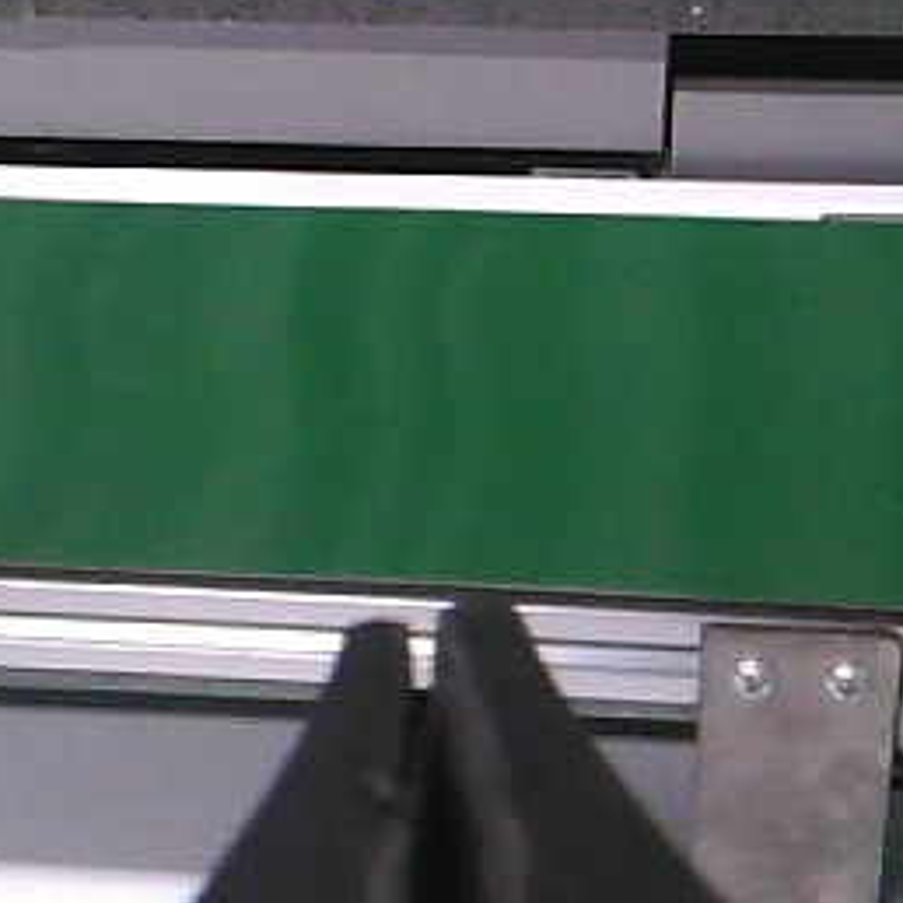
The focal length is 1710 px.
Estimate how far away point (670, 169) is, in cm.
60.0
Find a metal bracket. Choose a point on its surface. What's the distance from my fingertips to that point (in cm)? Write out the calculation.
Where the fingertips would meet: pixel (450, 743), depth ≈ 11.7 cm
Metal bracket: pixel (796, 701), depth ≈ 28.8 cm
Ahead = object depth - fingertip depth = 28.8 - 11.7 = 17.1 cm
Right of the fingertips ≈ 5.9 cm
Down from the fingertips ≈ 3.9 cm
Straight-line distance = √(ahead² + right² + down²) = √(17.1² + 5.9² + 3.9²) = 18.5 cm
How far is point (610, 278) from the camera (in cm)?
39.1
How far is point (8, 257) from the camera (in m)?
0.409
